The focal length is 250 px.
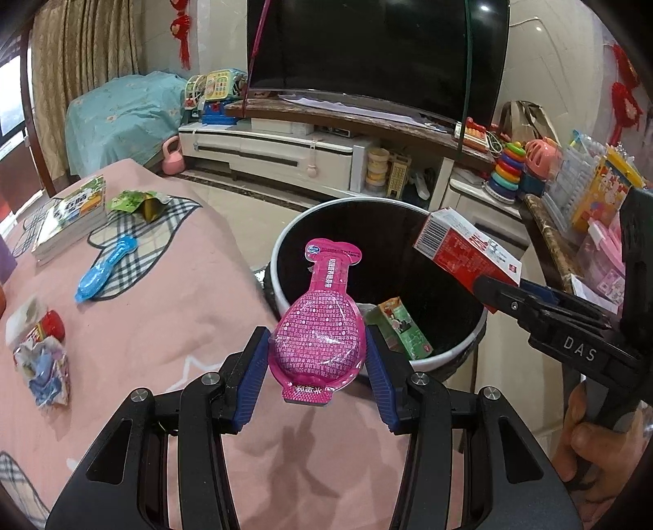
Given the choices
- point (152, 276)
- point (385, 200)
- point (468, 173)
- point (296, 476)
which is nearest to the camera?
point (296, 476)

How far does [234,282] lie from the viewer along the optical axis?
0.22m

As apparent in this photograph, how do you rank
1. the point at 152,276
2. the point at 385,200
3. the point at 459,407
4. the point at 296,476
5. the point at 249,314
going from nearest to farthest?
1. the point at 459,407
2. the point at 296,476
3. the point at 249,314
4. the point at 152,276
5. the point at 385,200

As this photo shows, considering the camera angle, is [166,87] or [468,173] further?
[166,87]

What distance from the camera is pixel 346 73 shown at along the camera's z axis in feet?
2.86

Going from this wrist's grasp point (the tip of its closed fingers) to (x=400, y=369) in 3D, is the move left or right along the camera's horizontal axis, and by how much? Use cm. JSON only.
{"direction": "right", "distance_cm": 3.1}

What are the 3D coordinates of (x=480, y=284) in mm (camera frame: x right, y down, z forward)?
(110, 11, 141)

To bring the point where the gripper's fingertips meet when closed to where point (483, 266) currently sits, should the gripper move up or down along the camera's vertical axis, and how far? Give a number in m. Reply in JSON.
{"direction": "up", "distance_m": 0.036}

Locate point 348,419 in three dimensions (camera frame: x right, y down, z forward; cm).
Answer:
(2.3, 10.2, 14.6)

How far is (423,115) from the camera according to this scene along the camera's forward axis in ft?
2.93

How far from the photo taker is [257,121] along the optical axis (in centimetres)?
105.5

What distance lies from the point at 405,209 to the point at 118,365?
1.090 feet

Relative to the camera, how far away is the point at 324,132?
1.05m

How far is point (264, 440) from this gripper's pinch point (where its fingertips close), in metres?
0.08

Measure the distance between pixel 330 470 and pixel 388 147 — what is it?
47.29 inches

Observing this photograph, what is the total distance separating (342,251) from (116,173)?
0.55 meters

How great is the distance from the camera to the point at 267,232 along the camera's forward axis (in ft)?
3.43

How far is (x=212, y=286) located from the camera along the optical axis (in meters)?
0.21

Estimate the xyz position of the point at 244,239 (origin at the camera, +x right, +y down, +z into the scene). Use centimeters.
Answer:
(-28.9, -11.6, 101.4)

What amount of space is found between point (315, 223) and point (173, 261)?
15.8cm

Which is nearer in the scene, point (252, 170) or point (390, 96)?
point (390, 96)

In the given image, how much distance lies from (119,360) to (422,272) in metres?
0.34

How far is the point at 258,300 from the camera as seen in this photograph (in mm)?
202

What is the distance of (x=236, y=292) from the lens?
0.683 ft

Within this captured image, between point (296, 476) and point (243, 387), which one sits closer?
point (243, 387)

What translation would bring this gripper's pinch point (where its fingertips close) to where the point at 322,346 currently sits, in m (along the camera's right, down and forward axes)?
(0.004, -0.002, -0.027)

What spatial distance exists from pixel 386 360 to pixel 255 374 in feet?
0.16
